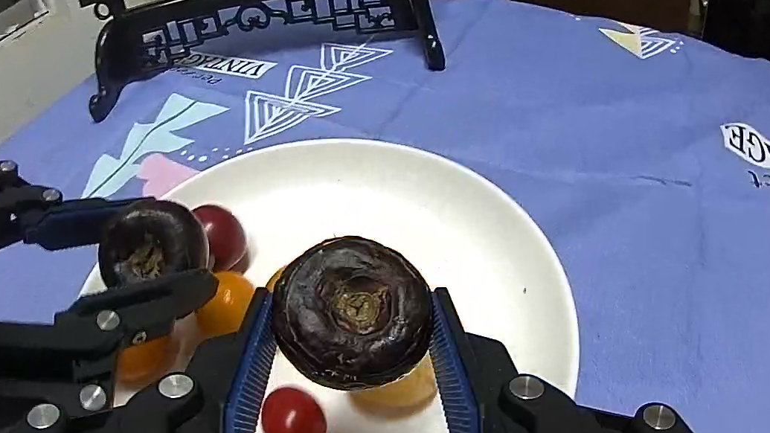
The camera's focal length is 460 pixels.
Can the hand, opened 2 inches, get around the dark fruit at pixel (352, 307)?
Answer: yes
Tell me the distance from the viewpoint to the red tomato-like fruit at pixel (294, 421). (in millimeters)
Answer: approximately 165 millimeters
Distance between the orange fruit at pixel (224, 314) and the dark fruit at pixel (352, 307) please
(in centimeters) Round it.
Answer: approximately 12 centimeters
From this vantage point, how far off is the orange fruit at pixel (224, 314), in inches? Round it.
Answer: approximately 8 inches
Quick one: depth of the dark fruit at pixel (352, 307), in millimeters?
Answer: approximately 109 millimeters
